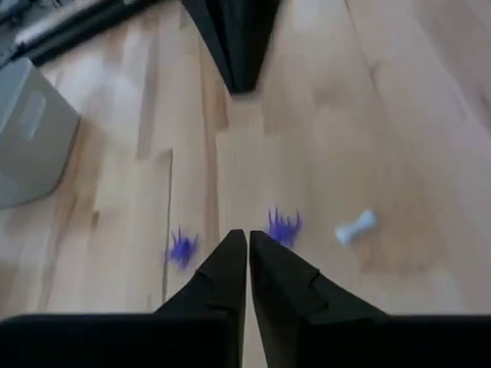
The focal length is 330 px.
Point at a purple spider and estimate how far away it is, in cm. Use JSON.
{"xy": [283, 230], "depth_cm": 22.1}
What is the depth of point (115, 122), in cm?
37.2
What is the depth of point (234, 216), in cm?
24.3
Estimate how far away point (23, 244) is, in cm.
33.8
